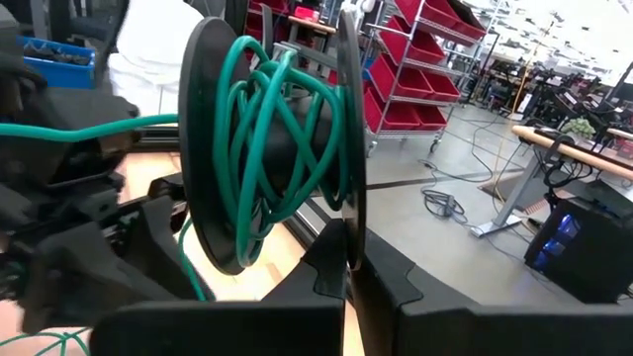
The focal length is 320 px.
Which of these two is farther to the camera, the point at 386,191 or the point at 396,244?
the point at 386,191

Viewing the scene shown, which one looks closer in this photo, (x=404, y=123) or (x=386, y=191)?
(x=386, y=191)

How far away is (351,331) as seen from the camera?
0.335 meters

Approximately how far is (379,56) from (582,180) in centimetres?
190.5

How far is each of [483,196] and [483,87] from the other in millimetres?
3462

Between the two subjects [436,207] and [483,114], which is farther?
[483,114]

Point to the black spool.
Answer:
(267,148)

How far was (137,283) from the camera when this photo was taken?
17.1cm

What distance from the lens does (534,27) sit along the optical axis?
4.820m

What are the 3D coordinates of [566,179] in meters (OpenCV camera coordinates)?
(1.552, -0.002, 1.980)

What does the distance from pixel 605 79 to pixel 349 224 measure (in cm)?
593.3

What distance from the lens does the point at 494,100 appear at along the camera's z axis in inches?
217.66

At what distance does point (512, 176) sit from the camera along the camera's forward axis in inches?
136.86

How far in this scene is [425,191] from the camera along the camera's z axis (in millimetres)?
2702

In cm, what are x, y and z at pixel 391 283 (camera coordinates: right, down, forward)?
(1.5, 2.1, 6.5)

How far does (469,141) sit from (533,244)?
2.870 meters

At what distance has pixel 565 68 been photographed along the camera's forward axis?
182.55 inches

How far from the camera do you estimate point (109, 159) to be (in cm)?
19.9
